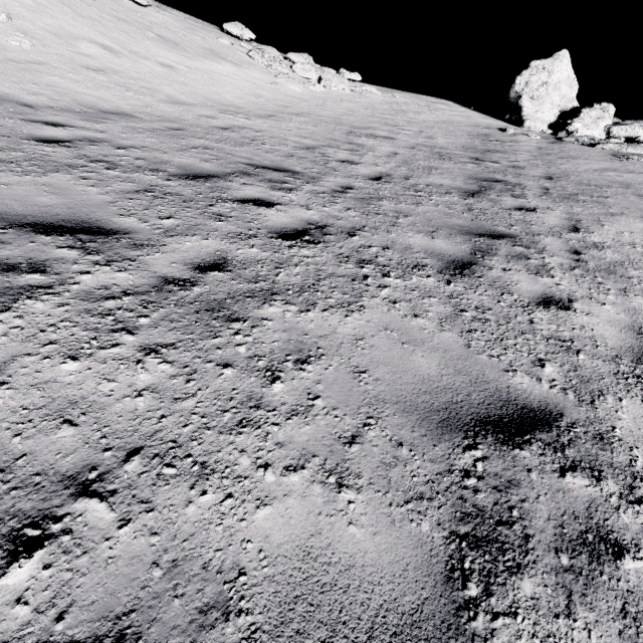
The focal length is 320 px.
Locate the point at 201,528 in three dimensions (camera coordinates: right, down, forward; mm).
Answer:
(-520, 899, 1394)

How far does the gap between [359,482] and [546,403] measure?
67.5 inches

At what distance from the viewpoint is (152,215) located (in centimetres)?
366

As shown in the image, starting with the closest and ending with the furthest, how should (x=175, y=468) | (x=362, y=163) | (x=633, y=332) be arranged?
(x=175, y=468) < (x=633, y=332) < (x=362, y=163)

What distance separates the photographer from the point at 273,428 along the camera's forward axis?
185 cm

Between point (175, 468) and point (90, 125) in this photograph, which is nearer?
point (175, 468)

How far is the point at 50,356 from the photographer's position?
193 cm

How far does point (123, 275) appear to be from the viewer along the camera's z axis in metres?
2.68

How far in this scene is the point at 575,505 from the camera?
1812mm

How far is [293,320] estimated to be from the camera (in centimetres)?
270

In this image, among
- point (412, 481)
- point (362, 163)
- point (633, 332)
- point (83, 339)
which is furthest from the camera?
point (362, 163)

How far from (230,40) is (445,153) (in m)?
12.4

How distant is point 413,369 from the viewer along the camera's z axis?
2.49m

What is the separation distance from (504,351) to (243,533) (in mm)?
2594

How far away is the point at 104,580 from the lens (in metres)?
1.21

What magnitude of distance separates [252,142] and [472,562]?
8533 mm

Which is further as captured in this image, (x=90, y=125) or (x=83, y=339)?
(x=90, y=125)

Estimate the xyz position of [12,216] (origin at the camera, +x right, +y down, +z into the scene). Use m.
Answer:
(-2.87, -0.98, 2.99)

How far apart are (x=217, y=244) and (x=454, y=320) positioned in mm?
2586

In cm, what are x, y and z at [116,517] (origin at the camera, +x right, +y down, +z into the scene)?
(-87, 84, 137)

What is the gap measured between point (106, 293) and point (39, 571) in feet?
5.94

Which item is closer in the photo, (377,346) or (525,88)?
(377,346)

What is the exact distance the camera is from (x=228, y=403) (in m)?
1.93
